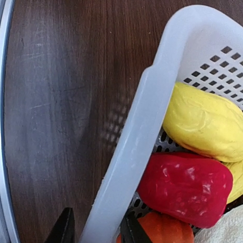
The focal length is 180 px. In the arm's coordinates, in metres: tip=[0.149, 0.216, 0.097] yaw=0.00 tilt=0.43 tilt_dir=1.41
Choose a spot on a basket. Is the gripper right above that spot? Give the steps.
Basket: pixel (136, 146)
Where the gripper would land: (99, 218)
Offset right in the image ~ 0.018 m
Offset up in the image ~ 0.044 m
Image right, in the arm's axes = (cos(yaw), sin(yaw)) = (cos(0.00), sin(0.00)) = (1.000, 0.000)
Image up, in the arm's axes = (-sin(yaw), cos(yaw)) = (0.000, 1.000)
Move = offset right * image right + offset up * image up = 0.018 * (1.000, 0.000) + 0.044 * (0.000, 1.000) = (0.018, 0.044) m
New position = tip + move = (0.149, 0.216) + (0.018, 0.044) = (0.167, 0.260) m
Length of the move = sqrt(0.018**2 + 0.044**2) = 0.048 m
Lined up (within 0.02 m)? 0.048 >= 0.02, so no
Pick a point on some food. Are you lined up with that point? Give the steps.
Food: pixel (183, 187)
Where the gripper would land: (99, 218)
Offset right in the image ~ 0.069 m
Offset up in the image ~ 0.003 m
Image right, in the arm's axes = (cos(yaw), sin(yaw)) = (cos(0.00), sin(0.00)) = (1.000, 0.000)
Image up, in the arm's axes = (-sin(yaw), cos(yaw)) = (0.000, 1.000)
Move = offset right * image right + offset up * image up = 0.069 * (1.000, 0.000) + 0.003 * (0.000, 1.000) = (0.069, 0.003) m
New position = tip + move = (0.149, 0.216) + (0.069, 0.003) = (0.218, 0.219) m
Length of the move = sqrt(0.069**2 + 0.003**2) = 0.069 m
Lined up (within 0.02 m)? 0.069 >= 0.02, so no
